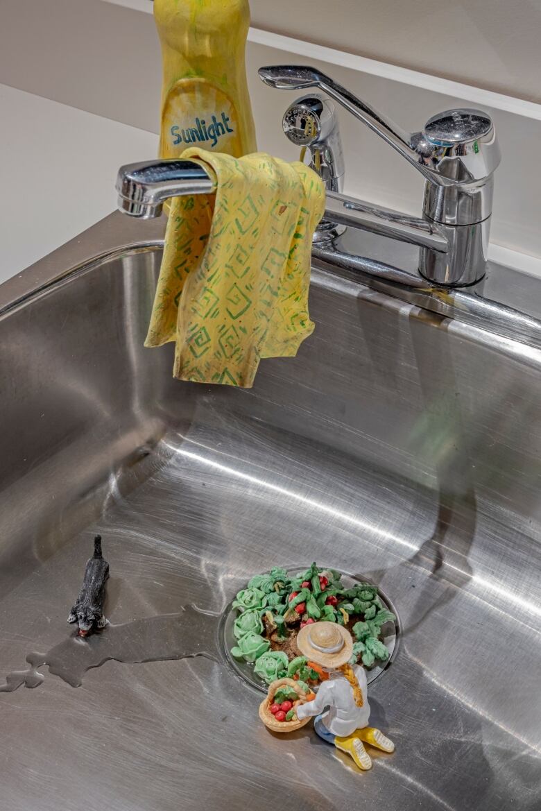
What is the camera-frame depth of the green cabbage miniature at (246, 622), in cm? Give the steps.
Edge pixels: (233, 628), (263, 628)
Physical size parallel to the image plane: about 2.4 cm
Size in pixels = 263 - 233 = 30 px
Focal length: about 910 px
Distance from the camera = focal length * physical size / size in pixels = 910 * 2.4 / 30 = 72.8 cm
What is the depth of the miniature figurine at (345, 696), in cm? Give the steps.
Edge pixels: (307, 624), (363, 771)
Physical size parallel to the image plane: about 10.8 cm
Size in pixels = sqrt((363 - 307)^2 + (771 - 624)^2) = 157 px
Distance from the camera = focal length * physical size / size in pixels = 910 * 10.8 / 157 = 62.6 cm
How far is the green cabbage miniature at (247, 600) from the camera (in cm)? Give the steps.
Edge pixels: (232, 603), (265, 597)
Physical size parallel to the image plane: about 2.8 cm
Size in pixels = sqrt((265 - 232)^2 + (603 - 597)^2) = 34 px
Distance from the camera = focal length * physical size / size in pixels = 910 * 2.8 / 34 = 74.9 cm
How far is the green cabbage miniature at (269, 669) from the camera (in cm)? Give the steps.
Edge pixels: (269, 649), (269, 684)
Physical size parallel to the image plane: about 2.7 cm
Size in pixels = 684 - 649 = 35 px
Distance from the camera = focal length * physical size / size in pixels = 910 * 2.7 / 35 = 70.2 cm
